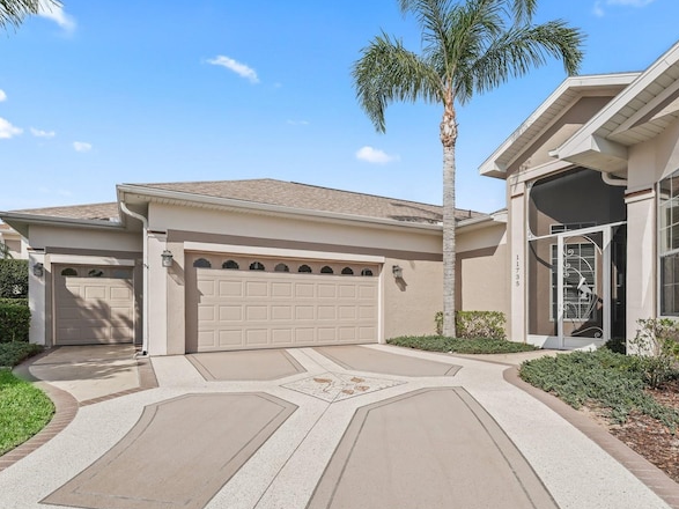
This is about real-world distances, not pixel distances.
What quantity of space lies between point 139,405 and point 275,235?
6005 millimetres

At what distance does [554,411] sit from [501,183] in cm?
842

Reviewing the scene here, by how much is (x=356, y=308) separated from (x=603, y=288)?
6152mm

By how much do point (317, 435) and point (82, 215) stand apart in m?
11.7

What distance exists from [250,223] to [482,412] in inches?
283

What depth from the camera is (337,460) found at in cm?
371

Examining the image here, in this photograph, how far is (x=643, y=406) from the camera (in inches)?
197

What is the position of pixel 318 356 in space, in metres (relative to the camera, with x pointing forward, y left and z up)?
(9.30, 0.48, -2.34)

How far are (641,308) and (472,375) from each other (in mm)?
3214

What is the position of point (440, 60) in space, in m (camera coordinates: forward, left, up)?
(11.21, -2.75, 5.30)

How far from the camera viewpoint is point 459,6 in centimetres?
1067

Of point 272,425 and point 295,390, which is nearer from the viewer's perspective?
point 272,425

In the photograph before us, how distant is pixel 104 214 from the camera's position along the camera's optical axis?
12936 millimetres

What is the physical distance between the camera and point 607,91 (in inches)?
363

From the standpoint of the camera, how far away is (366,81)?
11243mm

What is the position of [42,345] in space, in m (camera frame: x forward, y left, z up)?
(10.69, 7.91, -2.42)

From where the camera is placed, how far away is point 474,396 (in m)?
5.85

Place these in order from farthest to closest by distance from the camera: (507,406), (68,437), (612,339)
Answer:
(612,339), (507,406), (68,437)

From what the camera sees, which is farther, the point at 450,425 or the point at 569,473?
the point at 450,425

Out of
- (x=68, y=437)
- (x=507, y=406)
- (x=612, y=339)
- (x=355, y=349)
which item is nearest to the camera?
(x=68, y=437)

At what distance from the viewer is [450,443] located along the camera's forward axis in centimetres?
413

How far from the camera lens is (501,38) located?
10874 millimetres

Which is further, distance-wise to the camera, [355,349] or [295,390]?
[355,349]
